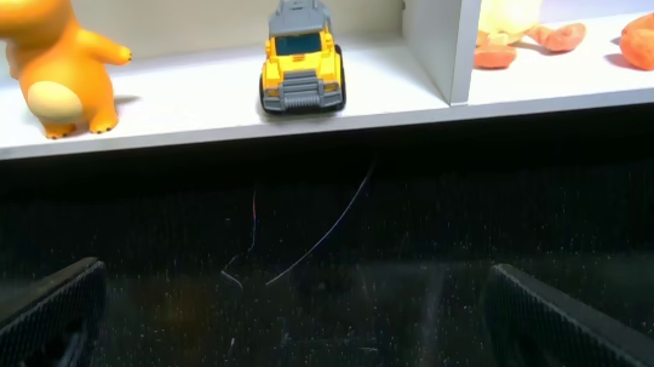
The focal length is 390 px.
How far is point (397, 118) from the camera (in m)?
0.29
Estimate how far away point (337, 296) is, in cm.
27.4
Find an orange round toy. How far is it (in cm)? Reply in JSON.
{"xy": [17, 7], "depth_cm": 25.9}
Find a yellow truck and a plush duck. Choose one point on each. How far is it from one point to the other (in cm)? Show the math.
Yellow truck: at (302, 87), depth ≈ 26.5 cm
Plush duck: at (644, 34), depth ≈ 26.4 cm
Offset across the image ≈ 23.5 cm
Depth offset = 26.5 - 26.4 = 0.1 cm
Distance = sqrt(offset across the image^2 + depth offset^2) = sqrt(23.5^2 + 0.1^2) = 23.5 cm
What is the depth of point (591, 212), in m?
0.31
